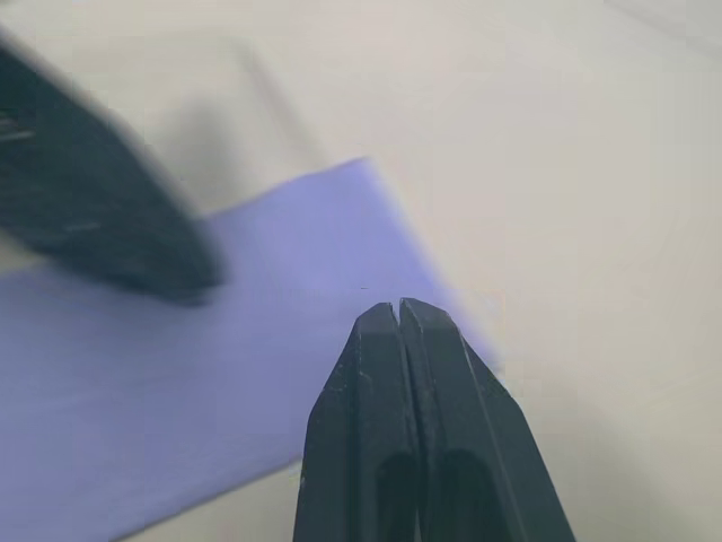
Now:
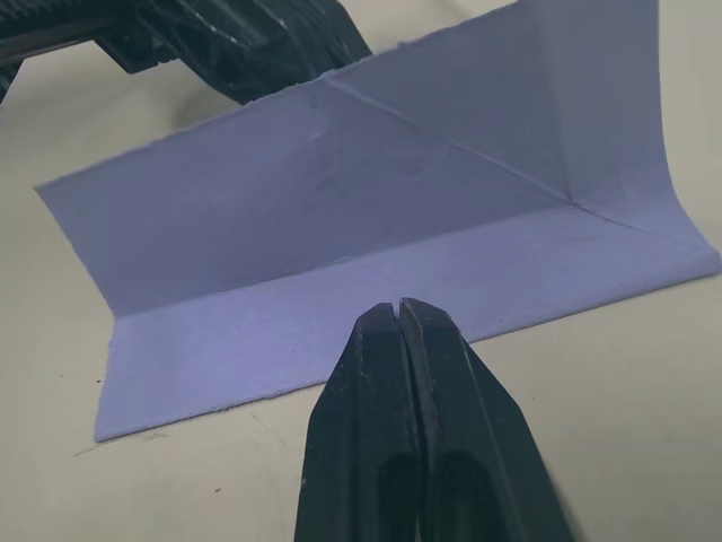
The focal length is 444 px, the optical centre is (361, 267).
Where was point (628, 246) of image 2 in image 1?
hidden
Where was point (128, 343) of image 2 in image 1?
out of view
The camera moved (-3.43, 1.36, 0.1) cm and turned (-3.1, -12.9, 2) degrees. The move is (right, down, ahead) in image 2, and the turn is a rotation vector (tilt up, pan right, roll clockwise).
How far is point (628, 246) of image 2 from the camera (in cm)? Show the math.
Match in image 1: hidden, so can't triangulate
Depth by eye: about 11.0 cm
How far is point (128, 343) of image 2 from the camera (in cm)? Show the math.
Match in image 1: out of view, so can't triangulate
Depth by eye: about 12.7 cm
